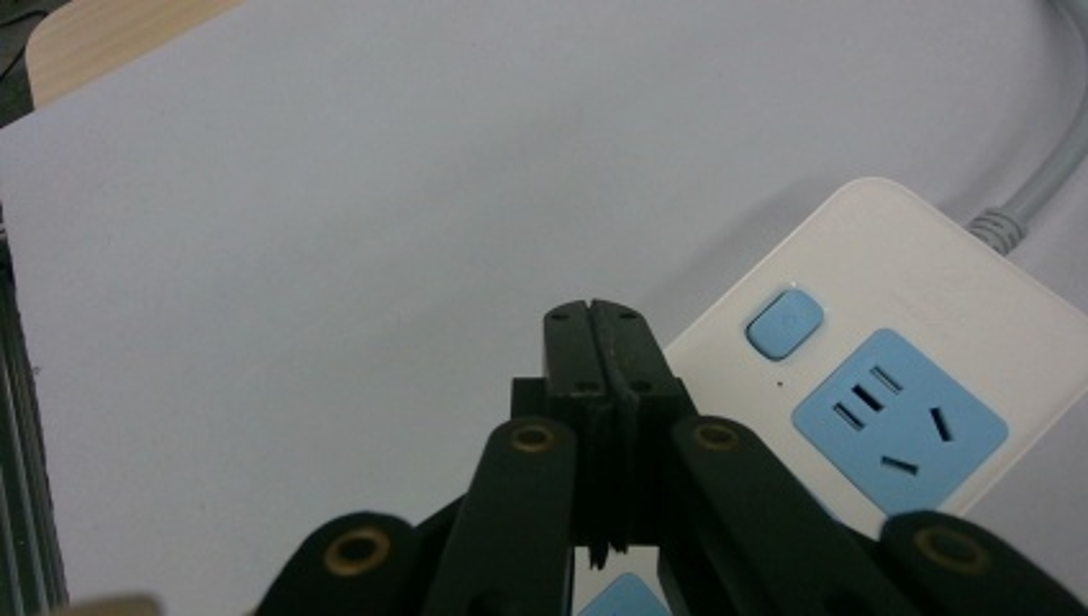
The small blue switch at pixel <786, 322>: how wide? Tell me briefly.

Somewhere near 0.5 inches.

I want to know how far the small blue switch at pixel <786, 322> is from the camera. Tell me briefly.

5.4 inches from the camera.

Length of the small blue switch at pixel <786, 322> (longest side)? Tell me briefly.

I'd put the small blue switch at pixel <786, 322> at 0.7 inches.

